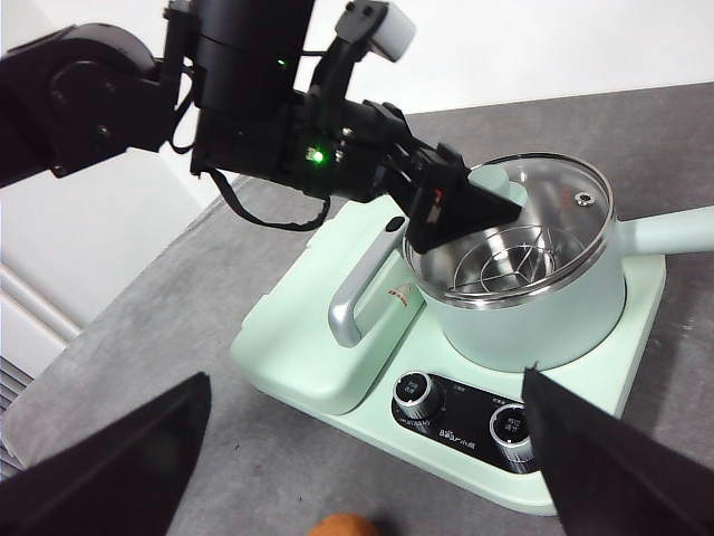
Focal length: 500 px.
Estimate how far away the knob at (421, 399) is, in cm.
38.8
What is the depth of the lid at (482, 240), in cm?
35.2
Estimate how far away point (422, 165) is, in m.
0.310
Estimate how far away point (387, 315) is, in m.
0.453
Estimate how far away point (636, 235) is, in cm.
35.4
